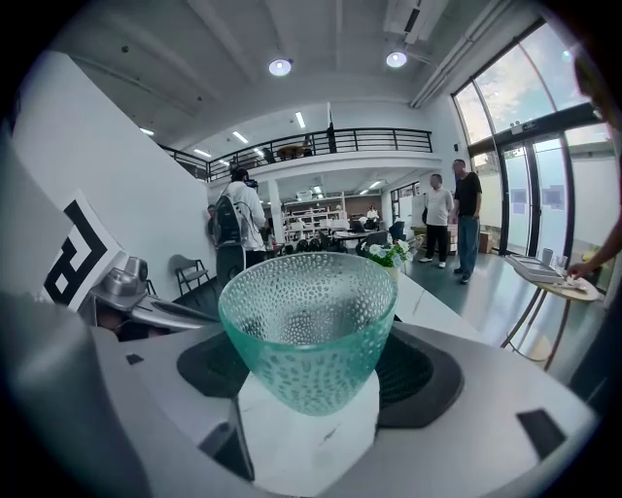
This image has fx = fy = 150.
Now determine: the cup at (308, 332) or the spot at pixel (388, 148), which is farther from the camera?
The spot at pixel (388, 148)
